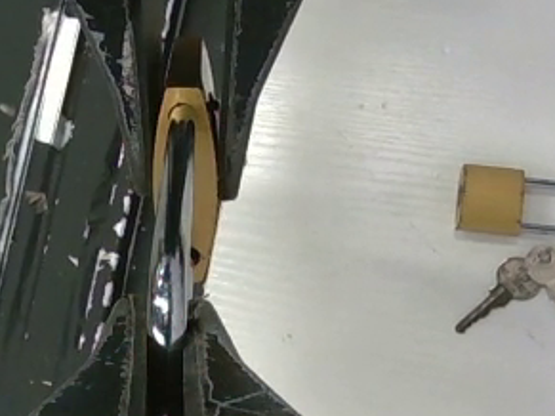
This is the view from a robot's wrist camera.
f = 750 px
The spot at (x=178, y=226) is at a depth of 13.7 cm.
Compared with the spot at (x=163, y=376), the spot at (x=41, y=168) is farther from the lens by 26.8 cm.
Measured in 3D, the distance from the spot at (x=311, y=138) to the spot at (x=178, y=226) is 23.6 cm.
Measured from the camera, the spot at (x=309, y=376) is 34.6 cm away.
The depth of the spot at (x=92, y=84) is 38.1 cm.
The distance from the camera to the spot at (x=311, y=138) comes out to 36.8 cm.
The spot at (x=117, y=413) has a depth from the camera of 8.6 cm.
